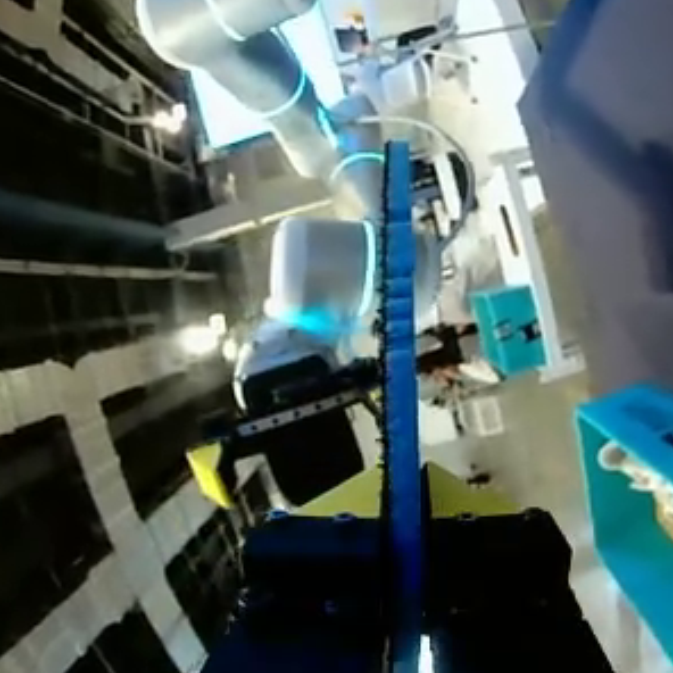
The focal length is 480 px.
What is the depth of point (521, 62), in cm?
265.0
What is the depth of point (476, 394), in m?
6.757
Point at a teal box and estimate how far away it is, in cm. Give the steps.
Pixel: (505, 314)
Endpoints: (500, 290), (518, 372)
Apparent span = √((518 − 500)² + (372 − 290)²) = 84 px
Physical span ≈ 29.2 cm
Distance from the camera = focal length × physical span / apparent span = 480 × 29.2 / 84 = 166.9 cm
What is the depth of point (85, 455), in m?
4.015
